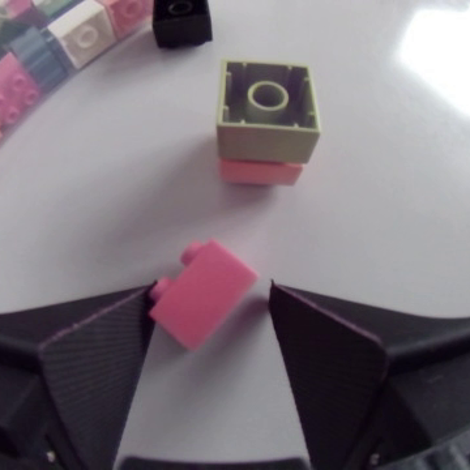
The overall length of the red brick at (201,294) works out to 33 millimetres.
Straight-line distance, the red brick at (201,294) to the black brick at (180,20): 134 millimetres.
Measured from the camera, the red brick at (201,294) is 93 millimetres away.
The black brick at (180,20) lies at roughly 132 millimetres from the camera.
